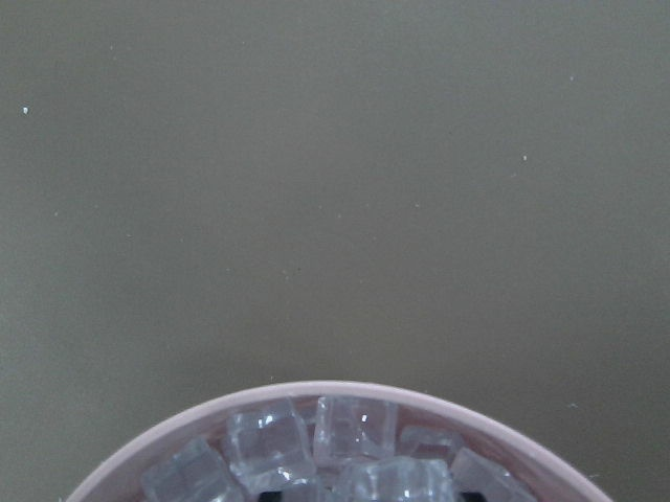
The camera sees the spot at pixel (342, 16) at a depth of 238 millimetres.
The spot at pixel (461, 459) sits 155 millimetres from the camera.
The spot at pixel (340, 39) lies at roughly 237 millimetres from the camera.
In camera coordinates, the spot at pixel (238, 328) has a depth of 232 millimetres.
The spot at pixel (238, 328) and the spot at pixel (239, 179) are 73 millimetres apart.
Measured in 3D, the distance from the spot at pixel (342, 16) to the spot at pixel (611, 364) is 202 millimetres.
